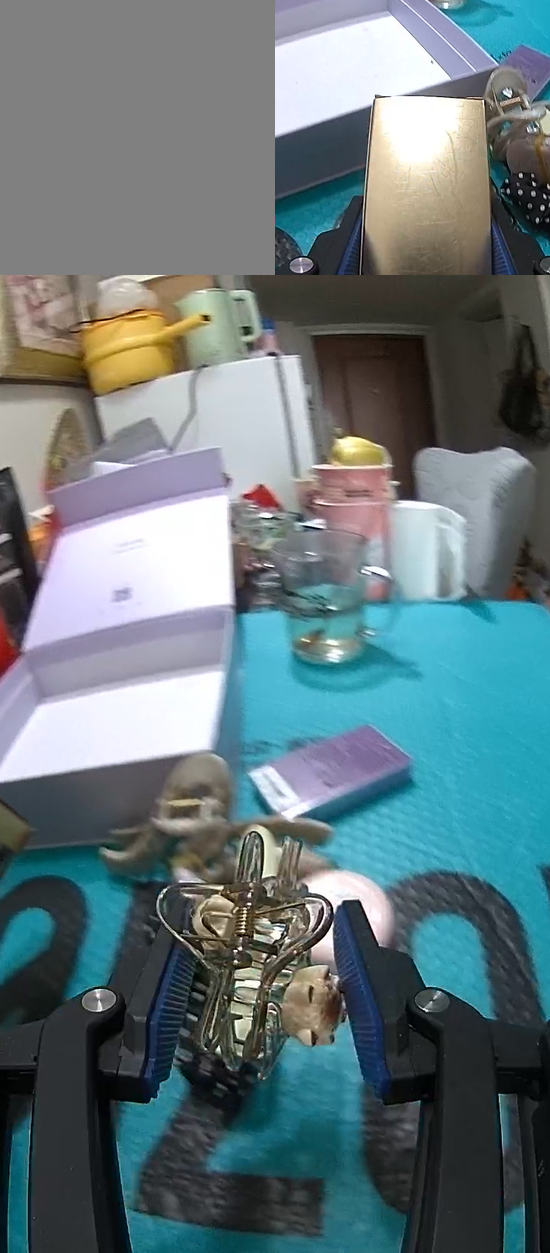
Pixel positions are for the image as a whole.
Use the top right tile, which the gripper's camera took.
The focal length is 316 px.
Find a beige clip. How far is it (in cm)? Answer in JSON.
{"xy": [515, 104], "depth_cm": 21.4}
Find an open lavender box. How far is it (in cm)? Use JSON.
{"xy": [342, 136], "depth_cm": 20.0}
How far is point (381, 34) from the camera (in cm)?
35.4
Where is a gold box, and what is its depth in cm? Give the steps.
Position in the image: (427, 233)
Edge pixels: (362, 232), (491, 233)
Size in pixels = √((491 − 362)² + (233 − 232)²) = 129 px
True size ≈ 4.3 cm
Depth = focal length × true size / size in pixels = 316 × 4.3 / 129 = 10.5 cm
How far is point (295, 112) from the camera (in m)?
0.264
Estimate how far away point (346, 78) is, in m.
0.299
